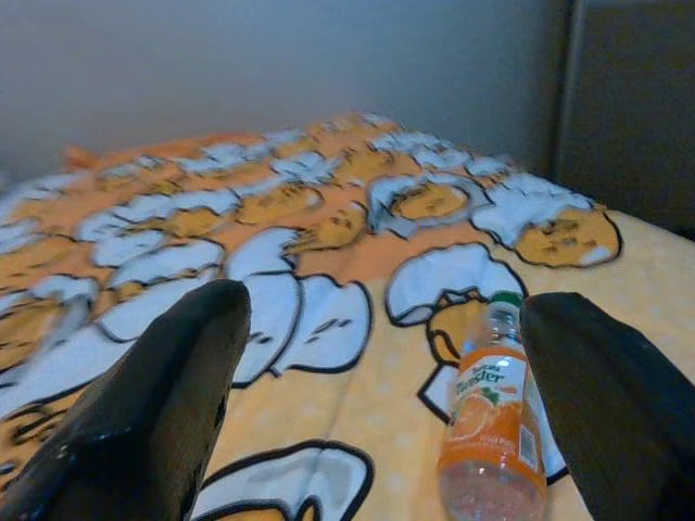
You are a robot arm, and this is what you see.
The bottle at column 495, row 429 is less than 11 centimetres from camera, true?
Nope.
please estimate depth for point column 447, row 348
Approximately 33.3 centimetres.
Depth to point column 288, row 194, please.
Approximately 68.8 centimetres.
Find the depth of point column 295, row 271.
Approximately 45.8 centimetres.
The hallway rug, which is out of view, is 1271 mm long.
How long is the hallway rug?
1271 mm
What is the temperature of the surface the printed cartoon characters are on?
Can't tell from the photo.
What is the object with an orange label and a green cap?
It is a plastic drink bottle.
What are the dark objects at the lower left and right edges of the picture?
The gripper's fingers.
